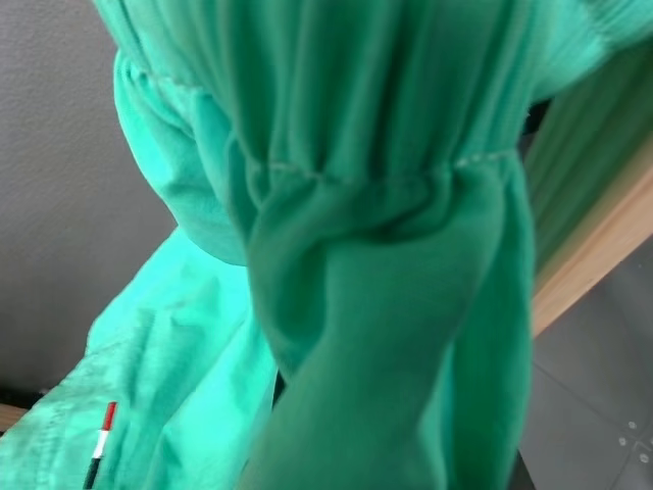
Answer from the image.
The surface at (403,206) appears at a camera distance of 76 millimetres.
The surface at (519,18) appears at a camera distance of 70 millimetres.
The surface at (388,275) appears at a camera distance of 72 millimetres.
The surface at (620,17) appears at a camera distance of 75 millimetres.
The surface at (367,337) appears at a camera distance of 72 millimetres.
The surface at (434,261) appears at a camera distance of 73 millimetres.
